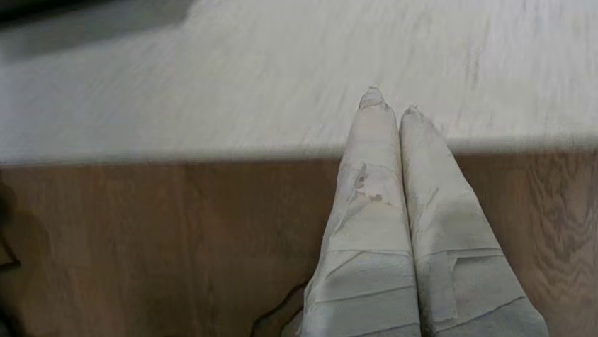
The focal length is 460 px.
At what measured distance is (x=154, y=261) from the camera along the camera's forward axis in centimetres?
143.3

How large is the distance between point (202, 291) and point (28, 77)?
42.83 inches

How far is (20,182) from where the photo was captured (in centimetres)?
170.9

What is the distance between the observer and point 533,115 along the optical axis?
182 mm

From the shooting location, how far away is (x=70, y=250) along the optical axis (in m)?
1.646

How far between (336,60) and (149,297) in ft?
4.604

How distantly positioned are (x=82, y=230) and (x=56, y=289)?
29.5 cm

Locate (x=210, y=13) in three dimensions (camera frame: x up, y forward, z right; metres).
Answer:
(0.087, 0.262, -0.049)

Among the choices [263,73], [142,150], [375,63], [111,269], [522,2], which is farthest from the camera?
[111,269]

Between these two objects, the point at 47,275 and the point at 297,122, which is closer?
the point at 297,122

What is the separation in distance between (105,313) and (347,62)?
1.611 m

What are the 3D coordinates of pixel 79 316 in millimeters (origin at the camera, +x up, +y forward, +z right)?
(-507, 1684, -744)

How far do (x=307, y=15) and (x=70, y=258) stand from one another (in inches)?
65.39

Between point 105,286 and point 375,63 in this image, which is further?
point 105,286

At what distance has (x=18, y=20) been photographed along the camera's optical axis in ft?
1.111

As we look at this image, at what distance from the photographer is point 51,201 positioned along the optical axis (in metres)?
1.652

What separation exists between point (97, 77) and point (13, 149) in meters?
0.109

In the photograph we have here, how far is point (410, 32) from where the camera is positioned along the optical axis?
0.670 feet

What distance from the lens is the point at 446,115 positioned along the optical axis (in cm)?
20.1

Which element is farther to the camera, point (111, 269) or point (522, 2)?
point (111, 269)

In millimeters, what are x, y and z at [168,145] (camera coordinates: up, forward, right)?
(14, 291, -78)

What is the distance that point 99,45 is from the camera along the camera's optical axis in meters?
0.312

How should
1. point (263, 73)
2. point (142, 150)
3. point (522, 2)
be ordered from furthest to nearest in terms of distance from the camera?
1. point (142, 150)
2. point (263, 73)
3. point (522, 2)
